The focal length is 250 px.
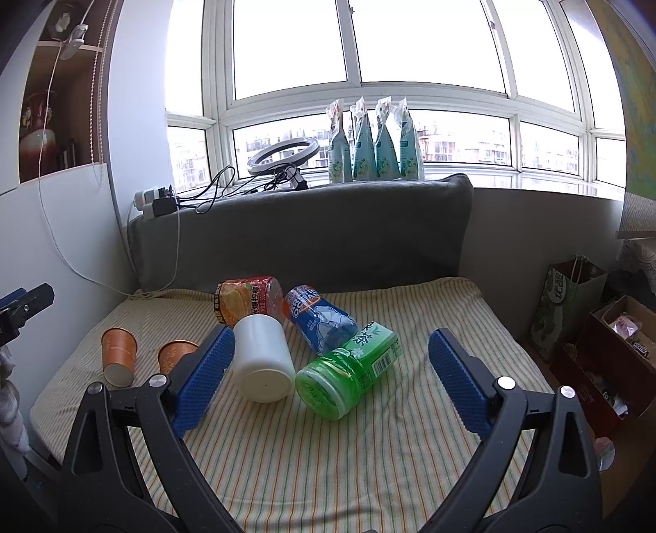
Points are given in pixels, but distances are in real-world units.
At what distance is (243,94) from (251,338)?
49.64 inches

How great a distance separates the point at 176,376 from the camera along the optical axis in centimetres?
7.0

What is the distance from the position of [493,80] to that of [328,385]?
1573mm

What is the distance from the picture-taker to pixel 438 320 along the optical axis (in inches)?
13.76

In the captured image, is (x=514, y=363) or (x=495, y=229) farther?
(x=495, y=229)

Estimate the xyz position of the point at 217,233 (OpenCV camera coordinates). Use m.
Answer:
(-0.233, -0.054, 0.491)

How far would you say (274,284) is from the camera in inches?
15.37

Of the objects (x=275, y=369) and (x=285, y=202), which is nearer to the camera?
(x=275, y=369)

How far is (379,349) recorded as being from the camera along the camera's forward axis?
0.253 m

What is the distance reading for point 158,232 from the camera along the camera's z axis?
50.7cm

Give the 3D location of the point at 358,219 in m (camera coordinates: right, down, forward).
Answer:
(0.054, -0.075, 0.467)

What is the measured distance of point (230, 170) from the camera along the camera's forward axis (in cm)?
117.0

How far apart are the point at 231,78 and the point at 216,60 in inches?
6.31

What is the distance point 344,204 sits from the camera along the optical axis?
46.1 centimetres

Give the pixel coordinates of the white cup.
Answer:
(262, 361)

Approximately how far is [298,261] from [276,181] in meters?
0.193

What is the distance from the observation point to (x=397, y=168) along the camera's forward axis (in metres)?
0.603
